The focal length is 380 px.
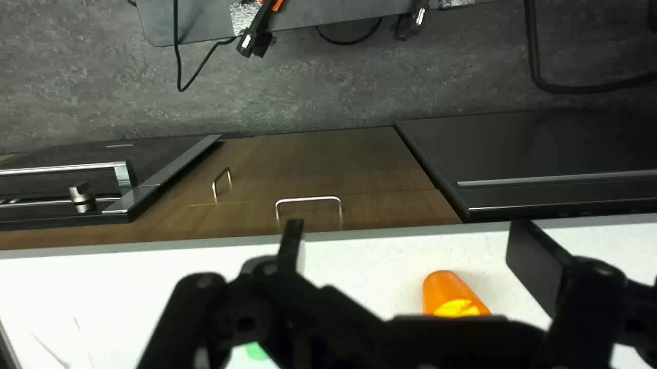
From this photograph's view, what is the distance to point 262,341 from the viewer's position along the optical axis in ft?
0.383

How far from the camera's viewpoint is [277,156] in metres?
1.004

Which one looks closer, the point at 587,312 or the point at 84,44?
the point at 587,312

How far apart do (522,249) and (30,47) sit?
1666 millimetres

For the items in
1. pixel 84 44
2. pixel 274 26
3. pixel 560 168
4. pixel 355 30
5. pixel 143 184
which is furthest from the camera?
pixel 84 44

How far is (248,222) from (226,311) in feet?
1.660

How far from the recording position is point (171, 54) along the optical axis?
50.55 inches

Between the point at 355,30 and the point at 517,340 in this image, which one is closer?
the point at 517,340

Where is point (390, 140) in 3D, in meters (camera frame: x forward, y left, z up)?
(1.065, -0.171, 0.127)

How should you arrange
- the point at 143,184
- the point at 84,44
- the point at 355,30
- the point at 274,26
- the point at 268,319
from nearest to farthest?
the point at 268,319
the point at 274,26
the point at 143,184
the point at 355,30
the point at 84,44

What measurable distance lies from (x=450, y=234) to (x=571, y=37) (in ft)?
3.524

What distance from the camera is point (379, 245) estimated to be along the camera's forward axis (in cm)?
49.3

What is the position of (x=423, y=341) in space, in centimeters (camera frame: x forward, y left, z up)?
(8.2, -2.0, -3.4)

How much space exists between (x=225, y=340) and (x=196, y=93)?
4.403 feet

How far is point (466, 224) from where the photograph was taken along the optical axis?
0.502 metres

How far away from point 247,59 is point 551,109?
1.015 m

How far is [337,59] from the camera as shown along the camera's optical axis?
125.9 centimetres

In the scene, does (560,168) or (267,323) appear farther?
(560,168)

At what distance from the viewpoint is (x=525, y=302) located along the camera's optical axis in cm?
51.4

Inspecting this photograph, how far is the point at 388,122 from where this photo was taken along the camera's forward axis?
1.321 metres

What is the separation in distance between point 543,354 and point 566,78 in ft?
4.684

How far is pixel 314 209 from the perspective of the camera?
0.626 m

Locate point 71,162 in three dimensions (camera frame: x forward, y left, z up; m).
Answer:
(0.888, 0.608, 0.052)
